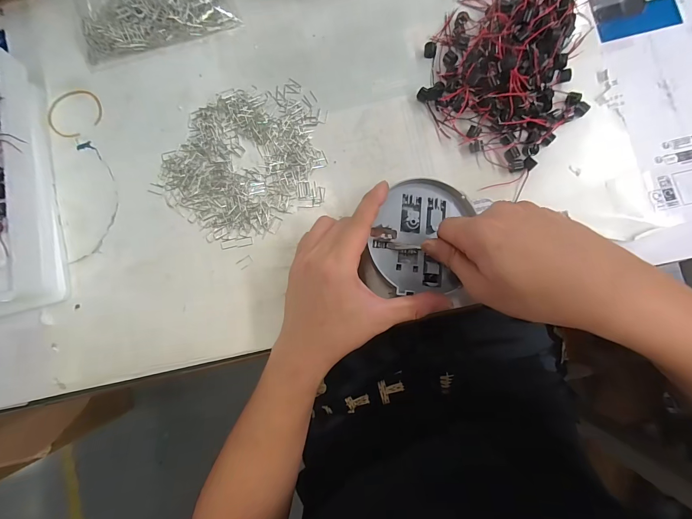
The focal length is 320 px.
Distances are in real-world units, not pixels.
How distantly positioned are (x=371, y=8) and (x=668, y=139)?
316 mm

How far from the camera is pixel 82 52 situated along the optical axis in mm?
352

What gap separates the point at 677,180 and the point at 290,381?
39.6 cm

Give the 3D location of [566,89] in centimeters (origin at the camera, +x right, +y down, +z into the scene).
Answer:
(21.6, -16.6, 31.6)

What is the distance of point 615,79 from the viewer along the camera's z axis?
0.312m

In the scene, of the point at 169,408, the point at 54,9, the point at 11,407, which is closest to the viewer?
the point at 11,407

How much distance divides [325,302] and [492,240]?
0.125 meters

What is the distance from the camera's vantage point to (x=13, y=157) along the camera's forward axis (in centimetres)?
29.7

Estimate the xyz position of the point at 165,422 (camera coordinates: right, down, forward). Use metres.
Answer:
(-0.614, 0.555, 1.103)

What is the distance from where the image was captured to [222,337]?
0.312 m

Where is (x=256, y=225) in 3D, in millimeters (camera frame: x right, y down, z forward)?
(-89, -34, 323)

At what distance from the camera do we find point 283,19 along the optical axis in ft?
1.106

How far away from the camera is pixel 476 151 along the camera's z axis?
31.7cm

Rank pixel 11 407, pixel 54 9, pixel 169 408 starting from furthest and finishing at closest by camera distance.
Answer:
1. pixel 169 408
2. pixel 54 9
3. pixel 11 407

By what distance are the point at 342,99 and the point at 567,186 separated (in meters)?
0.235

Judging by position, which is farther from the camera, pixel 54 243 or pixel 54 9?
pixel 54 9

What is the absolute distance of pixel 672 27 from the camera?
0.311m

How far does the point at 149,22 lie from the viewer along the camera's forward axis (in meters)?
0.330

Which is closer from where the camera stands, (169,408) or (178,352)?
(178,352)

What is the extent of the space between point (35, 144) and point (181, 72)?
160mm

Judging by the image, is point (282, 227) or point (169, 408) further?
point (169, 408)

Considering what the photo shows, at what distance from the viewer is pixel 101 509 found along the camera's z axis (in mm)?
1058
